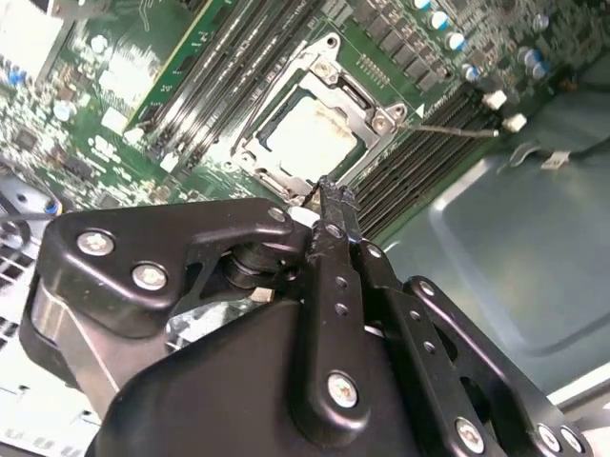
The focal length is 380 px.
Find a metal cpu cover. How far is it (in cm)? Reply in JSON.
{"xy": [327, 123], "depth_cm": 21.9}
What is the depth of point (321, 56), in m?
0.203
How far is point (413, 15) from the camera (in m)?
0.196
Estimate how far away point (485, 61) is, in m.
0.209
